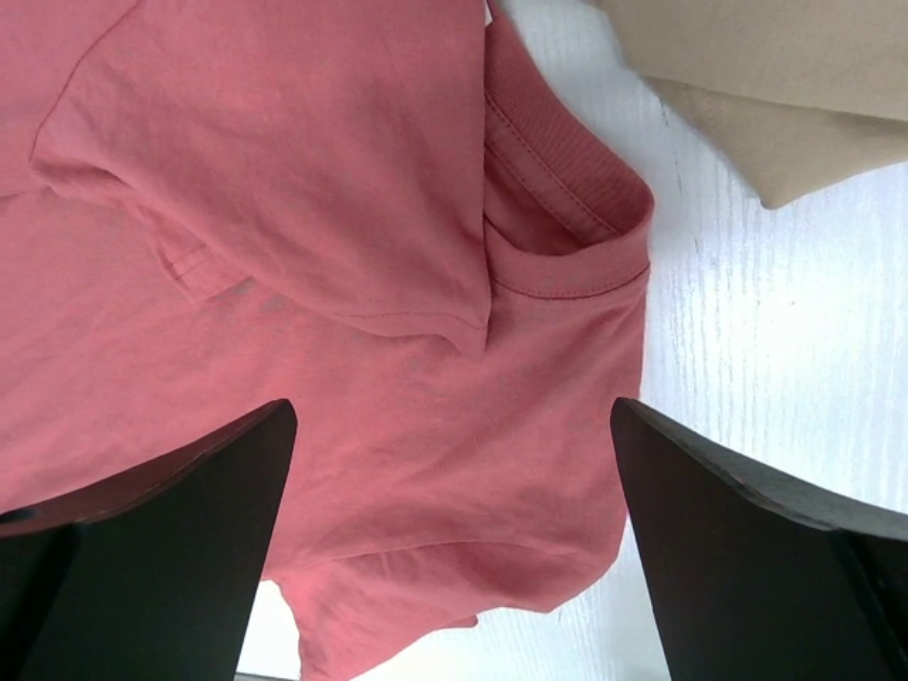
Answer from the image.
Looking down the gripper's axis, how far ahead of the tips is the red cloth located at x=443, y=311? No need to be exact. Reply in plain English. Along where the gripper points, the separation between its tips and the red cloth located at x=443, y=311 is 7 centimeters.
What lateral offset do the fingertips have to make up to be aligned with the beige cloth located at x=792, y=84? No need to be exact. Reply in plain English. The side-to-side move that centers the gripper on the beige cloth located at x=792, y=84 is 10 centimeters right.
Need depth of the beige cloth located at x=792, y=84 from the camera. No need to be exact. Reply in plain English. The picture puts the beige cloth located at x=792, y=84 at a depth of 16 centimeters.
